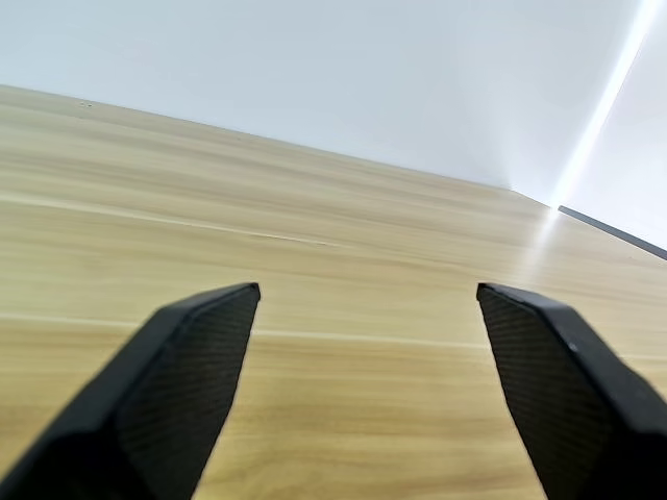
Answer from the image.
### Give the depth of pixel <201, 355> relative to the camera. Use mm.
Somewhere near 68 millimeters.

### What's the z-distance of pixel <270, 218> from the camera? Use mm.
306 millimeters.

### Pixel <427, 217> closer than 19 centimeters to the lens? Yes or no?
No

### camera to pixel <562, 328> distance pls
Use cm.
About 6.3 centimeters.

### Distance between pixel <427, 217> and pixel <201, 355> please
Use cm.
Somewhere around 39.7 centimeters.

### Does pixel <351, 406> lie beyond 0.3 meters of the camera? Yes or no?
No

